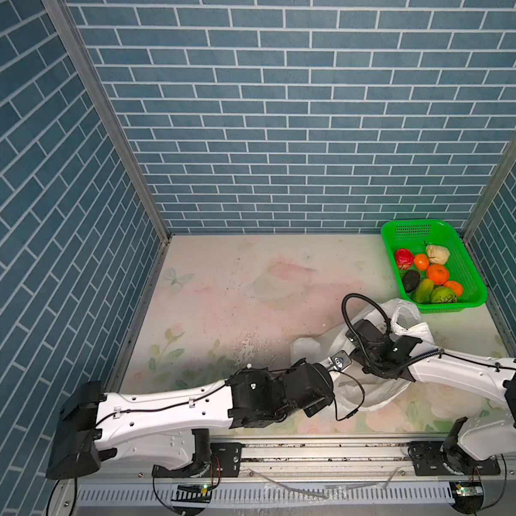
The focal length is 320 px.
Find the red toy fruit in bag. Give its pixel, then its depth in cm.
(404, 259), 108.5 cm
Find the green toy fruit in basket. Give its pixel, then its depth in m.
(439, 294), 0.986 m
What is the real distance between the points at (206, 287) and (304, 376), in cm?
67.3
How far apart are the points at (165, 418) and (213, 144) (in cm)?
80.7
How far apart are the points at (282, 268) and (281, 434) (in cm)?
53.7
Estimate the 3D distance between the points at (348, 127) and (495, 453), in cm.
86.4
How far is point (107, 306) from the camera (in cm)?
91.9
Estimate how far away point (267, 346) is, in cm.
94.3
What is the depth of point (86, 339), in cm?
82.0
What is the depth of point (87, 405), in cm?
44.9
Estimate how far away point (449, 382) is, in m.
0.555
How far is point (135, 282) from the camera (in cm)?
106.7
